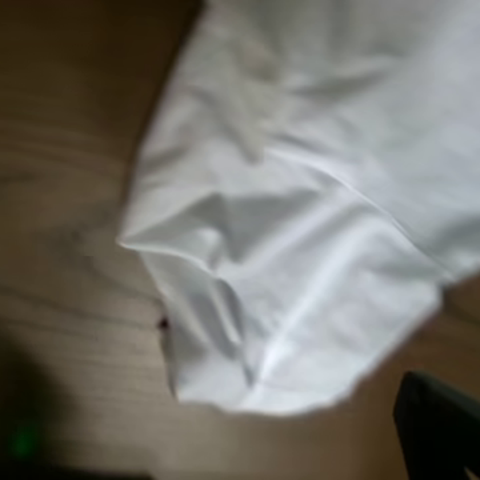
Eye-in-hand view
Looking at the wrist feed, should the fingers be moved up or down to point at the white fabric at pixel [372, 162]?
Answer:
up
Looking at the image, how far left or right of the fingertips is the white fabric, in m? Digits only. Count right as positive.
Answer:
0.10
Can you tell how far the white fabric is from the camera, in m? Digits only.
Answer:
0.22
